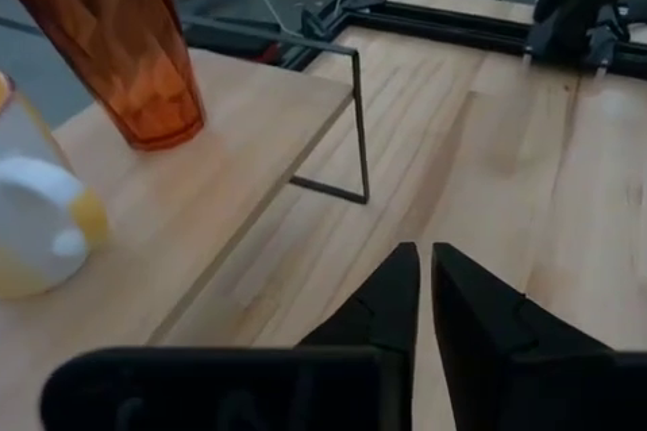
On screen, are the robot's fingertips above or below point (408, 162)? Below.
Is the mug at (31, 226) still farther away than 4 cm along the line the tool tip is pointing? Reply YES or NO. YES.
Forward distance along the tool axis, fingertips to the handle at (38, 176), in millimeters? 78 mm.
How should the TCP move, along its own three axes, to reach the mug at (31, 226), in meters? Left 0.179 m / down 0.029 m / forward 0.088 m.
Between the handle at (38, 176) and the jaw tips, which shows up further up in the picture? The handle at (38, 176).
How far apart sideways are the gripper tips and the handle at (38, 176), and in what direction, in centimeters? Left 16.0 cm.
